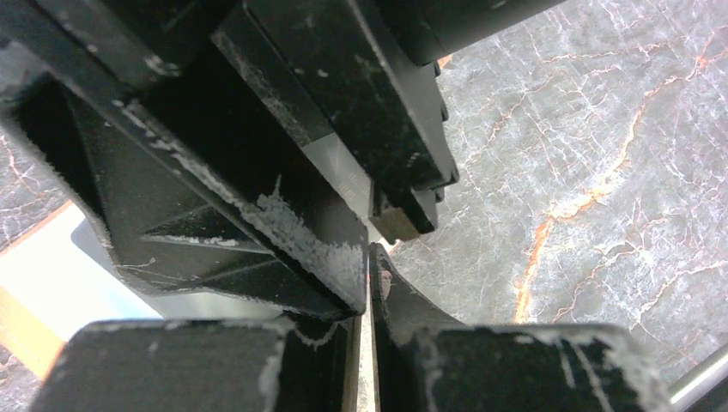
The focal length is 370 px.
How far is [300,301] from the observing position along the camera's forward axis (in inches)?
2.99

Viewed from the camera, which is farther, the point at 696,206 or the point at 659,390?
the point at 696,206

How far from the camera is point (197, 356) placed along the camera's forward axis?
0.103 ft

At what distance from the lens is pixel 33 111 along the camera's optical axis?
5.3 centimetres

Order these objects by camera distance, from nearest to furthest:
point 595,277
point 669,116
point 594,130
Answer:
point 595,277, point 594,130, point 669,116

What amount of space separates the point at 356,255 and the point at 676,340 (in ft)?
0.789

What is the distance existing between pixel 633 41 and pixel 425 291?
23.5cm

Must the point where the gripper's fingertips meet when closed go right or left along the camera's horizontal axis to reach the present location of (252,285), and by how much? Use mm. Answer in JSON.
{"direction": "left", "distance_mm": 25}

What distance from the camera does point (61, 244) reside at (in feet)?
0.448

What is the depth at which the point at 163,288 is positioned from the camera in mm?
102

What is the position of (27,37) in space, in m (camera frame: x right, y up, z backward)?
(-0.032, 0.016, -0.034)

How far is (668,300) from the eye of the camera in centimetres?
22.1

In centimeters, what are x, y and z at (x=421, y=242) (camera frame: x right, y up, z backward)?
(2.5, -1.7, -18.0)

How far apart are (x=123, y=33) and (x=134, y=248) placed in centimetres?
6.7

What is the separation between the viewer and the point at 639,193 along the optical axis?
0.758ft

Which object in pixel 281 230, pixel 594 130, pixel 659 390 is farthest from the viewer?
pixel 594 130

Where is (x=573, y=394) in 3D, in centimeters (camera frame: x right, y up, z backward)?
(1.6, -1.5, -2.9)

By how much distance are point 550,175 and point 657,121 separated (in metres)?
0.106

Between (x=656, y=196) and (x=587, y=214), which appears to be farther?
(x=656, y=196)

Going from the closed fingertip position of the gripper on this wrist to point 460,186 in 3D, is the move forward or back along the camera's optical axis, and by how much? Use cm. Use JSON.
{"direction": "forward", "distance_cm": 4.3}

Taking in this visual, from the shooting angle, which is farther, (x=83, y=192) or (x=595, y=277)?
(x=595, y=277)

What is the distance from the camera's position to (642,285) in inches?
8.56

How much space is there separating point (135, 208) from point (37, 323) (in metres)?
0.099

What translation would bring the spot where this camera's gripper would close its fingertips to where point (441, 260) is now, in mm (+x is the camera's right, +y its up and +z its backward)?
(37, -7, -32)

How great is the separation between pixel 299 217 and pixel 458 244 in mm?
138

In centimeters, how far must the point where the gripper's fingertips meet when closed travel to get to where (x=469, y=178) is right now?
7.8

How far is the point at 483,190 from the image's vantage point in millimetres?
196
